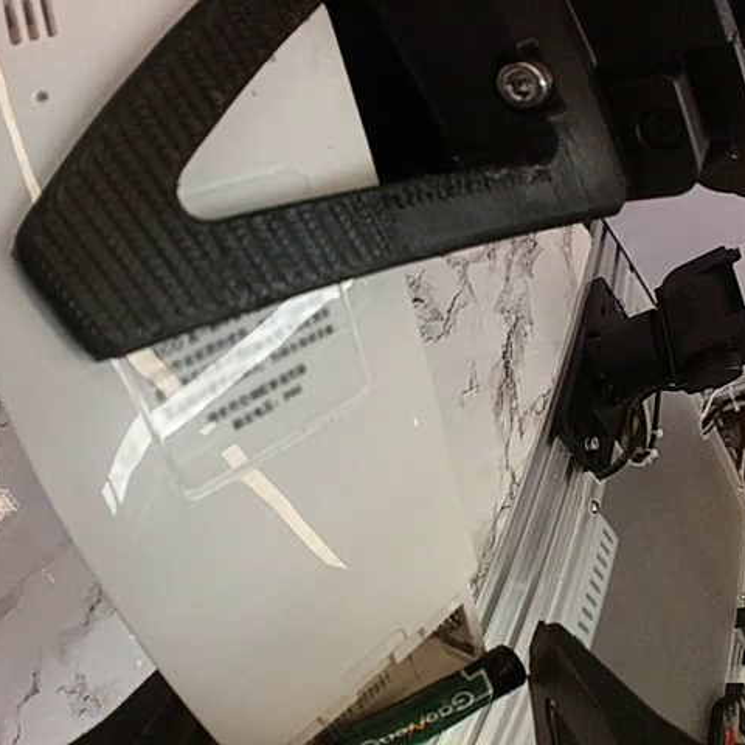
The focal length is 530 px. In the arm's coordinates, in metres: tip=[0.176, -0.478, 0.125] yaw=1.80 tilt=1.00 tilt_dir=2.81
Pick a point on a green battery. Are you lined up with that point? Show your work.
Green battery: pixel (497, 674)
Spot straight below the gripper: (379, 655)
Offset right in the image ≈ 0.015 m
Offset up in the image ≈ -0.005 m
Image right, in the arm's axes = (cos(yaw), sin(yaw)) = (cos(1.80), sin(1.80)) = (-0.227, 0.974)
Image up, in the arm's axes = (-sin(yaw), cos(yaw)) = (-0.974, -0.227)
Move = offset right × image right + offset up × image up = 0.015 × (-0.227, 0.974) + (-0.005) × (-0.974, -0.227) = (0.001, 0.016) m
New position = tip + move = (0.176, -0.478) + (0.001, 0.016) = (0.177, -0.462) m
Distance to move = √(0.001² + 0.016²) = 0.016 m
Lined up (within 0.02 m)? 0.016 < 0.02, so yes
